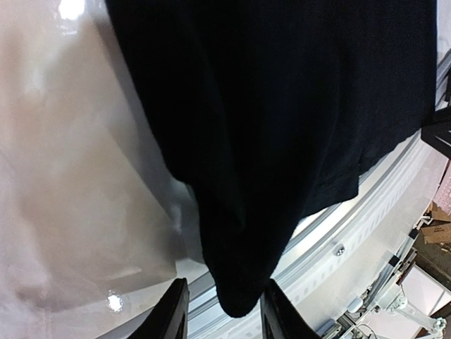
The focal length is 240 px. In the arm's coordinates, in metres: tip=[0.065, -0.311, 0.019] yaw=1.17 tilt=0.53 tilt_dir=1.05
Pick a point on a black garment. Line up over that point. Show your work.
Black garment: at (275, 100)
Where the gripper would land: (224, 290)
Offset right in the picture ≈ 0.021 m
Offset up in the picture ≈ 0.074 m
Picture right, in the arm's axes = (cos(yaw), sin(yaw)) = (cos(1.17), sin(1.17)) = (0.390, 0.921)
Picture up, in the arm's axes = (-sin(yaw), cos(yaw)) = (-0.921, 0.390)
Move = offset right · picture right + offset up · picture up = 0.021 · (0.390, 0.921) + 0.074 · (-0.921, 0.390) = (-0.060, 0.048) m
New position = tip + move = (0.065, -0.311) + (-0.060, 0.048) = (0.005, -0.263) m
Distance to move = √((-0.060)² + 0.048²) = 0.077 m
Lined up before moving (within 0.02 m)? 0.077 ≥ 0.02, so no
